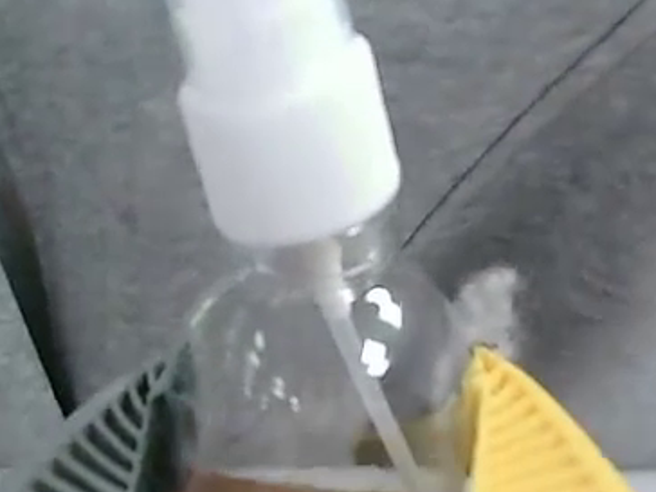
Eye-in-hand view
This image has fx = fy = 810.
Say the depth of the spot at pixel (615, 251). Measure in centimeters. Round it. Looks like 22 cm.
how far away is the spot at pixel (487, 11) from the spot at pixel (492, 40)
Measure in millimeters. 7 mm
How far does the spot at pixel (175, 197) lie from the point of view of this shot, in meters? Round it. Around 0.22 m.
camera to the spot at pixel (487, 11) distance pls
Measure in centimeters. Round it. 19 cm from the camera.
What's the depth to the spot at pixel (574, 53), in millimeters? Looks like 198 mm.
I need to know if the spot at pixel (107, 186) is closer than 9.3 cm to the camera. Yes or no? no
